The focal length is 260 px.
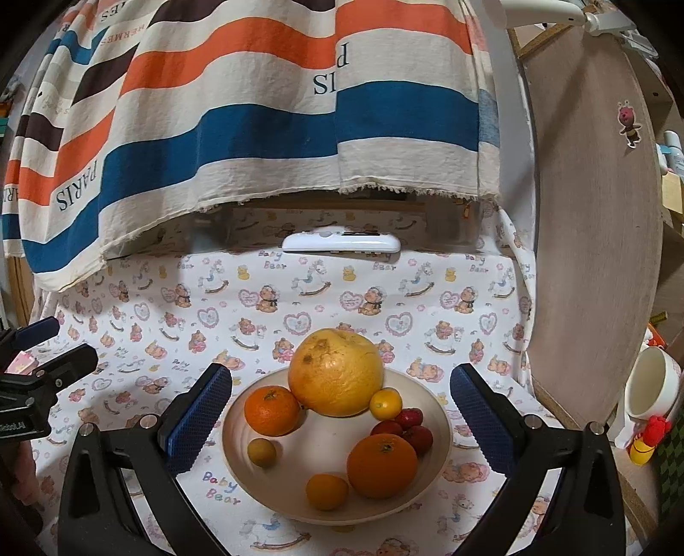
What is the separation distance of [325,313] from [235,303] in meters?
0.12

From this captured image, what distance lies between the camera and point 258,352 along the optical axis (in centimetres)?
33.9

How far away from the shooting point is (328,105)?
0.30 meters

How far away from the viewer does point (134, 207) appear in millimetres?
218

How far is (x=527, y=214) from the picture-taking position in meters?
0.31

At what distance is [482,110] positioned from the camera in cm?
20.4

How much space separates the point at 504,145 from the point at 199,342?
560 millimetres

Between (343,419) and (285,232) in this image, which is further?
(285,232)

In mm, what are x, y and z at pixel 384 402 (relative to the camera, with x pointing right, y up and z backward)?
(36, -96, -205)

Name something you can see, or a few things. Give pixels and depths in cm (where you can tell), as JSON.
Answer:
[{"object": "white mug", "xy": [652, 387]}, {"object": "cream bowl", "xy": [440, 432], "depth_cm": 18.8}, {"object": "small tan fruit", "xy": [262, 451], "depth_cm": 16.8}, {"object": "round wooden board", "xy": [599, 222]}, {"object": "small yellow fruit", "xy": [386, 403], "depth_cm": 20.4}, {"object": "white remote", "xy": [341, 243], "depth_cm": 29.9}]

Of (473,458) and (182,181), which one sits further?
(182,181)

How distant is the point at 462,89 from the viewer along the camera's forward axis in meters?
0.20

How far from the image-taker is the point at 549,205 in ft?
0.84

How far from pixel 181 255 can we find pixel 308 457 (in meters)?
0.30

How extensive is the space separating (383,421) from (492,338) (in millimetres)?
223

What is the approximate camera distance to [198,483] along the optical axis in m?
0.14

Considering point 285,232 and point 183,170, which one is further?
point 285,232

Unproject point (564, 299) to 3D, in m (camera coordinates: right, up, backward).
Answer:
(0.275, -0.014, -0.239)
